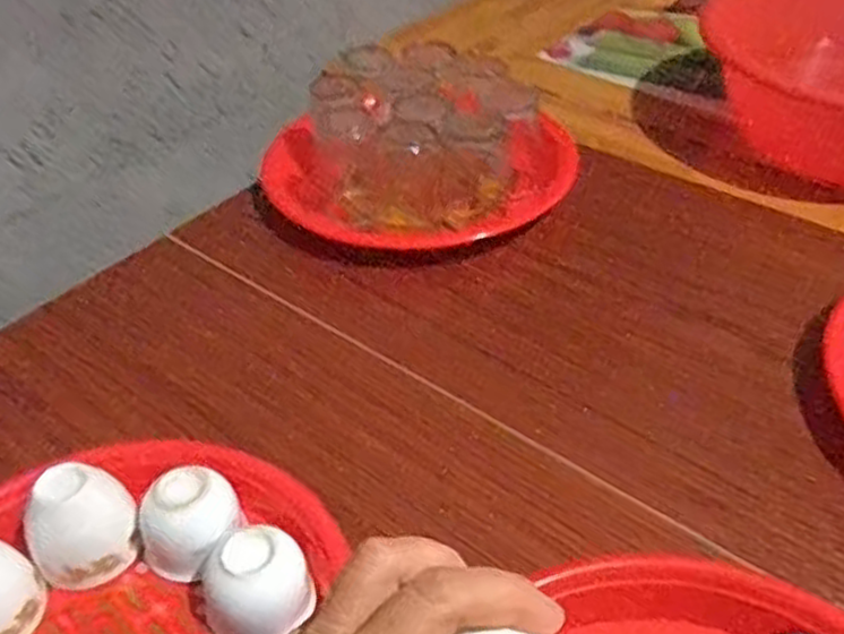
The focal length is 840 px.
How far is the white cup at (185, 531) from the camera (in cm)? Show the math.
Endpoints: (221, 474), (146, 564)
Real size: about 6.1 cm
Size in the image = sqrt((221 - 146)^2 + (564 - 474)^2) = 117 px
Depth = focal length * real size / size in the image = 840 * 6.1 / 117 = 43.8 cm
